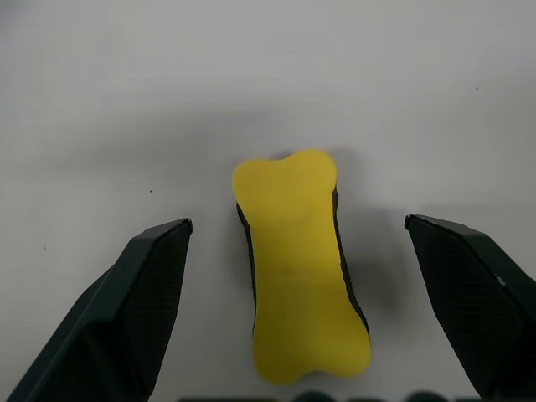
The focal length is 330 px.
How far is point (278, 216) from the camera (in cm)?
10.2
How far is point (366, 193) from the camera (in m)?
0.119
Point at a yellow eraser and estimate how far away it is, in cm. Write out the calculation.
Pixel: (300, 269)
Opposite edges: (275, 160), (316, 372)
Size in pixels = √((316 − 275)² + (372 − 160)²) = 216 px
True size ≈ 6.3 cm
Distance from the camera = focal length × true size ÷ size in pixels = 330 × 6.3 ÷ 216 = 9.6 cm
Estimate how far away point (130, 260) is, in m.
0.070
